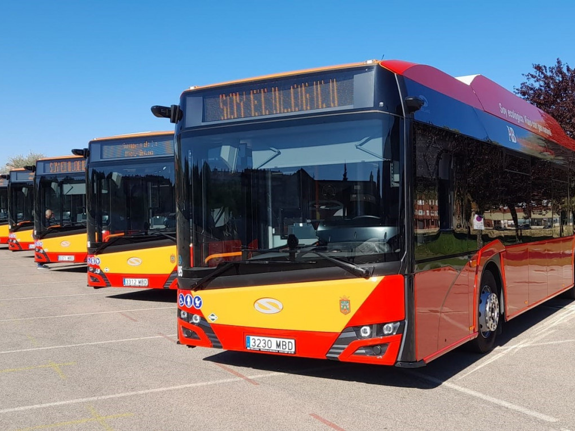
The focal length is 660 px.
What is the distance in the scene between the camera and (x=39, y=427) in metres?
5.00

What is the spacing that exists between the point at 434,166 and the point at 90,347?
4.75m

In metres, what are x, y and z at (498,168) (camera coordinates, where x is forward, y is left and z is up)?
(7.97, -2.55, 0.57)

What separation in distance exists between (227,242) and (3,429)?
101 inches

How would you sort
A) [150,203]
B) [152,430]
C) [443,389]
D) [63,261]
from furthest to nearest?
[63,261], [150,203], [443,389], [152,430]

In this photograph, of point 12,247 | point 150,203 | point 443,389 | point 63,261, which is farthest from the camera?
point 12,247

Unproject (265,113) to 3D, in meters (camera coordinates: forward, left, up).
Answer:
(6.23, 0.20, 0.96)

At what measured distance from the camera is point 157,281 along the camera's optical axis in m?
12.0

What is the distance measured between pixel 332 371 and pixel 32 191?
19.6m

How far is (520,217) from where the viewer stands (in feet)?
28.6

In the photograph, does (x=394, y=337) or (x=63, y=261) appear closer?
(x=394, y=337)

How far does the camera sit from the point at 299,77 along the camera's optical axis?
612 cm

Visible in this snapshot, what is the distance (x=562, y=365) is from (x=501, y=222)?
1816 mm

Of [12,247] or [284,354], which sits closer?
[284,354]

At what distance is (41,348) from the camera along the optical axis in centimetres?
811

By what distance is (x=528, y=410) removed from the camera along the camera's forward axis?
5369mm

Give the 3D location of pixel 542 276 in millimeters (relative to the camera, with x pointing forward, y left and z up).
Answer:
(9808, -3785, -900)

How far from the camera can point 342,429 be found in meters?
4.87

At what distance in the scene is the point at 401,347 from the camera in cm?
562

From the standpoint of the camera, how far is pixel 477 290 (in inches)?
283

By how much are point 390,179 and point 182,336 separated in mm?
2748

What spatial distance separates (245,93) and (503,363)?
13.0 ft
